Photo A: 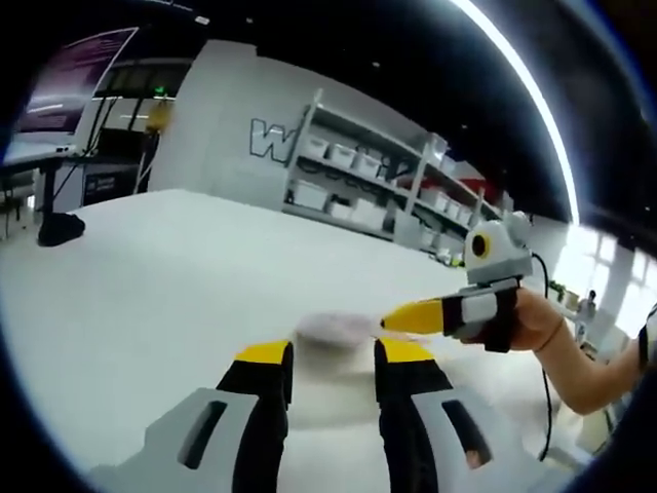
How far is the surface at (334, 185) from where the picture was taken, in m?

2.99 m.

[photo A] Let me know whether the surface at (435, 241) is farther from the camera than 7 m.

No.

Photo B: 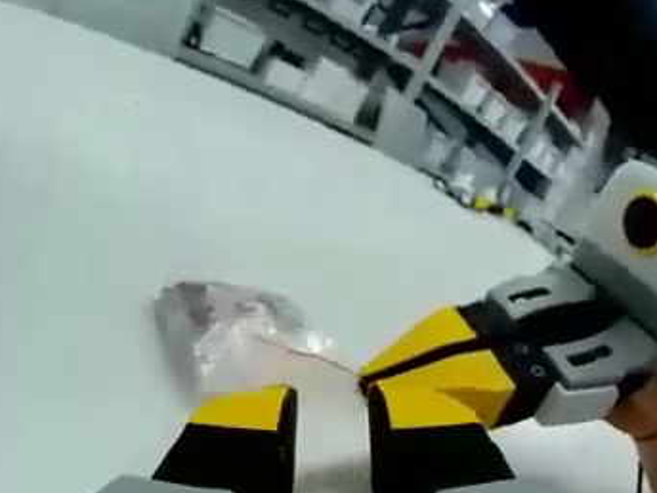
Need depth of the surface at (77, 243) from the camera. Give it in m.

0.18 m.

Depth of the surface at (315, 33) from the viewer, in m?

2.79 m.

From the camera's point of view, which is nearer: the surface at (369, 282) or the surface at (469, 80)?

The surface at (369, 282).

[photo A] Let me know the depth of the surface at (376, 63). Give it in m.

1.99 m.

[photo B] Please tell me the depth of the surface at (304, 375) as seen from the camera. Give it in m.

0.20 m.

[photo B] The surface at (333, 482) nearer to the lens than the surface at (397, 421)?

No.

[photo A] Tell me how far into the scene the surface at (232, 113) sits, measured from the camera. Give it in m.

2.16 m.

